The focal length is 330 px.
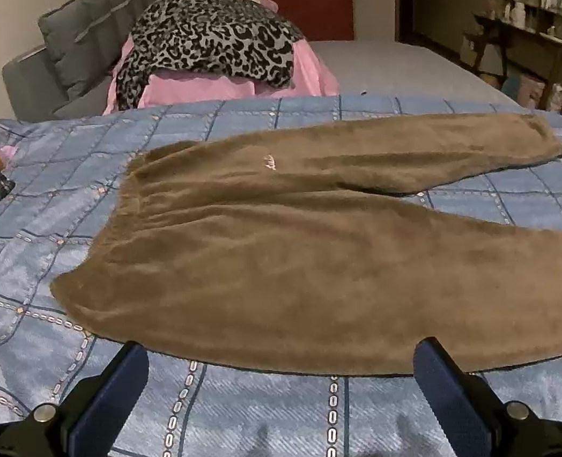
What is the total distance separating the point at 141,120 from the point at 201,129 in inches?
6.86

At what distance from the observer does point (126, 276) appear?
350mm

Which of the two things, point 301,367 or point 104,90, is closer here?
point 301,367

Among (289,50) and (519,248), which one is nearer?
(519,248)

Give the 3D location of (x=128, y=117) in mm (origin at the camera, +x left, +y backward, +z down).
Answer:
(368, -710, -274)

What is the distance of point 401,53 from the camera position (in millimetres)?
2097

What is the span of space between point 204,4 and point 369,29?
286.9 cm

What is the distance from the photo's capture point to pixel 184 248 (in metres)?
0.387

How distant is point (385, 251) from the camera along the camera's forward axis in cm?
37.4

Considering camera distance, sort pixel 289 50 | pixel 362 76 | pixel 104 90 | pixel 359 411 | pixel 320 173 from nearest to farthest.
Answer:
pixel 359 411
pixel 320 173
pixel 289 50
pixel 104 90
pixel 362 76

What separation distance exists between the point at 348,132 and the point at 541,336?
1.566ft

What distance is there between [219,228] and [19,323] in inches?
11.73

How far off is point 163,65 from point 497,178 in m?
1.021

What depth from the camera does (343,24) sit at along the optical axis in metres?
2.990

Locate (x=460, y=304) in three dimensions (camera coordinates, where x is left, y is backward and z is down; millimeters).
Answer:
(-188, -303, 77)

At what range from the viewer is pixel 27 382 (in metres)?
0.245

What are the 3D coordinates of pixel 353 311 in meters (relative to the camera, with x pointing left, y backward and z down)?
(-0.072, -0.314, 0.081)

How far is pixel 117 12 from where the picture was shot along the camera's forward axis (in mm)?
1332

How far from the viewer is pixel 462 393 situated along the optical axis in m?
0.070

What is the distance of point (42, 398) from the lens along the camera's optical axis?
23.3cm

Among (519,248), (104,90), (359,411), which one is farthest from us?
(104,90)

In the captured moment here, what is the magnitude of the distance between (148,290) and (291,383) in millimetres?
187

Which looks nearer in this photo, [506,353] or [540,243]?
[506,353]
